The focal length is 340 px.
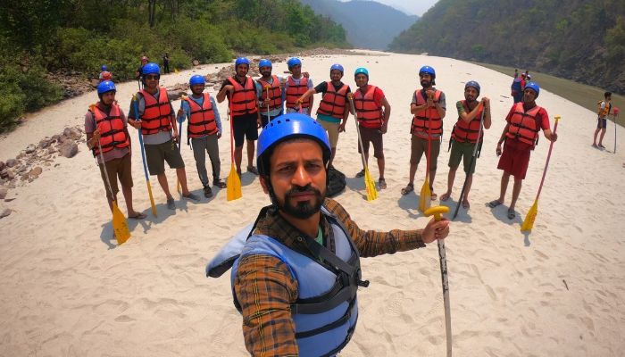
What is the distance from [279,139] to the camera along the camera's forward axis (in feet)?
4.96

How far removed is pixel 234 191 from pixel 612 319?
577 centimetres

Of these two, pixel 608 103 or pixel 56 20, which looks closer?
pixel 608 103

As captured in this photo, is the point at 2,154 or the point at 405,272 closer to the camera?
the point at 405,272

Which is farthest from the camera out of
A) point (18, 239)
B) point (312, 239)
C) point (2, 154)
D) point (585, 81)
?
point (585, 81)

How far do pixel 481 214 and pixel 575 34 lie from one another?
236 feet

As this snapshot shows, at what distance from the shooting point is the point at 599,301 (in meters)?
4.46

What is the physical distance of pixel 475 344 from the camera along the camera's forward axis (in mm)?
3727

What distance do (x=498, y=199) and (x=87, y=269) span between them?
22.7 feet

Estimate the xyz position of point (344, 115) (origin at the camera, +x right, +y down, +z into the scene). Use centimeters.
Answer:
(63, -126, 677)

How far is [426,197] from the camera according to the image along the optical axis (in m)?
6.07

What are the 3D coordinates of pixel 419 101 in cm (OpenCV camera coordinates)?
(184, -133, 585)

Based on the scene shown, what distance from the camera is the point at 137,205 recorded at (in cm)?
629

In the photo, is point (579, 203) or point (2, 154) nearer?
point (579, 203)

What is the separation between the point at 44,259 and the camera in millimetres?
5035

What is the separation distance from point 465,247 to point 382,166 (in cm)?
234

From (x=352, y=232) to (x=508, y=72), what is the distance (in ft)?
147

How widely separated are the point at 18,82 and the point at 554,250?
18258 mm

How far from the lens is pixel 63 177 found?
24.6 feet

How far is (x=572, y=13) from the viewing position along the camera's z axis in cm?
6431

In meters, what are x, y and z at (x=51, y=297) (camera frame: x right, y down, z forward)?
(-3.34, 1.52, 4.34)

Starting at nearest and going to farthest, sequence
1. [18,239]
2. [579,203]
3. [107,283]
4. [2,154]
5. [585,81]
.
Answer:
[107,283] → [18,239] → [579,203] → [2,154] → [585,81]

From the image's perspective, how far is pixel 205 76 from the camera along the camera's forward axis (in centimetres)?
1831
